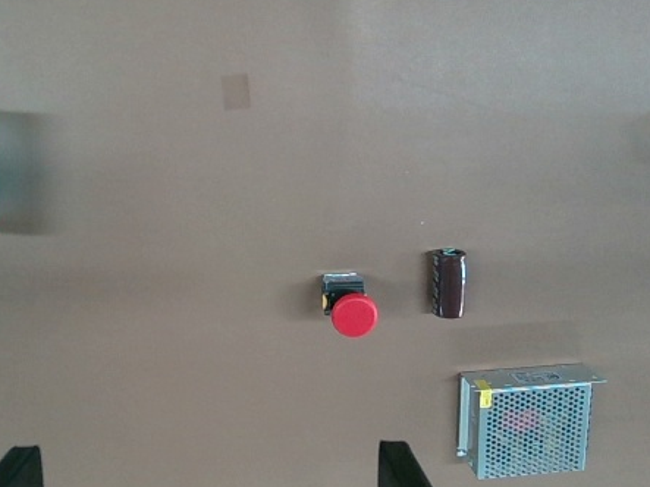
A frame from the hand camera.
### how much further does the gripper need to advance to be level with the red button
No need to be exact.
31 cm

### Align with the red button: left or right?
right

